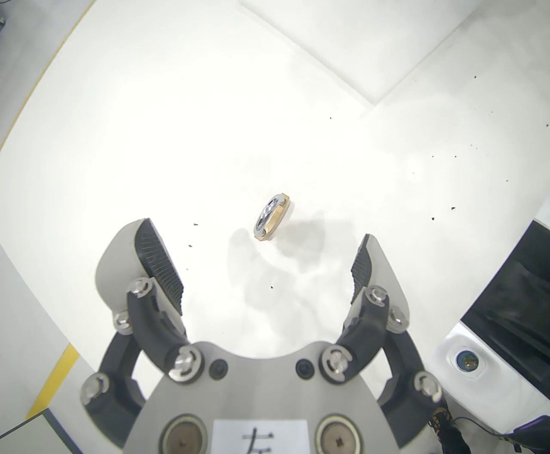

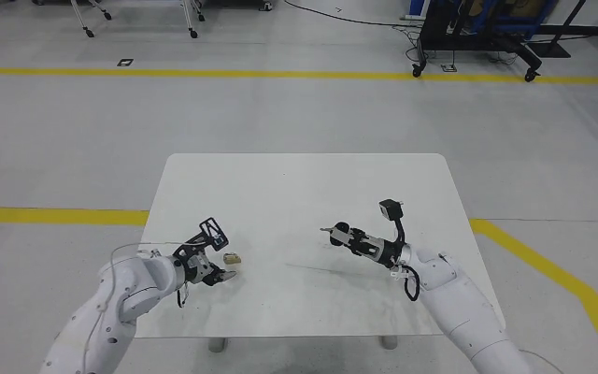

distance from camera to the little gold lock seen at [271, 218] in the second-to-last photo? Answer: 6.2in
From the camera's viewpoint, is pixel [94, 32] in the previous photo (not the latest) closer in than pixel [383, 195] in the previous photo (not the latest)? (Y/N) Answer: N
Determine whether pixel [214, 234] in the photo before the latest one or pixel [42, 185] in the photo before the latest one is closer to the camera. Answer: pixel [214, 234] in the photo before the latest one
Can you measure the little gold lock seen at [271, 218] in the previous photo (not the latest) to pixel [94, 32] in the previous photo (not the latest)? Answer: 14.2in
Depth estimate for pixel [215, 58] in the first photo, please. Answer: 8.6in
